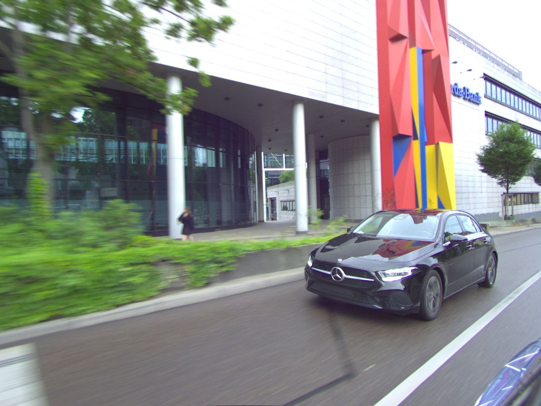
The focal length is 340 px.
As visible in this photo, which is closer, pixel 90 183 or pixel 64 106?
pixel 64 106

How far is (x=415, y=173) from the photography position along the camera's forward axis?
14277 mm

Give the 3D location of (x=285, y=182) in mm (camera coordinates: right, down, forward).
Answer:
(2152, -2774, 47689)

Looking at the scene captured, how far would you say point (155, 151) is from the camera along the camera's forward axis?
55.3 ft

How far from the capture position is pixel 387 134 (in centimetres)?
1463

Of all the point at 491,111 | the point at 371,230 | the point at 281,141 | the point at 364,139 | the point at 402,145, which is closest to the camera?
the point at 371,230

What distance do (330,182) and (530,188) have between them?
89.8ft

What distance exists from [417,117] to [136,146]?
517 inches

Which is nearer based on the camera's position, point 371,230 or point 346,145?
point 371,230

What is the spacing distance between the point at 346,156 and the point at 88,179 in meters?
22.2

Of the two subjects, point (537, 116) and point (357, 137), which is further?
point (537, 116)

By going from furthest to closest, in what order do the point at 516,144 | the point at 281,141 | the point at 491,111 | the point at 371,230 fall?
the point at 491,111
the point at 281,141
the point at 516,144
the point at 371,230

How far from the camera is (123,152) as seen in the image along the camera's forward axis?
611 inches

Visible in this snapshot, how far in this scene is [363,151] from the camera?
29825mm

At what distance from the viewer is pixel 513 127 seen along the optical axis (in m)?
25.7

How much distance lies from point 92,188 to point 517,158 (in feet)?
89.9

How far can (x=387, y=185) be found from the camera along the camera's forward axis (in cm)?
1469

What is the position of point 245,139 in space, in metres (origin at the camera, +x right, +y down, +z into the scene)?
(-1.87, -4.51, 24.79)

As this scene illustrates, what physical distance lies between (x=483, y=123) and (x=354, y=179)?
14.6 meters

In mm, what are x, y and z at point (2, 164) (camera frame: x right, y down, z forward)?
(-10503, -1450, 12436)

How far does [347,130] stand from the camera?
2817 cm

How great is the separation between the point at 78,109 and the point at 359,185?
26.0 m

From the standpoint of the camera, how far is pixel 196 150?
62.7 ft
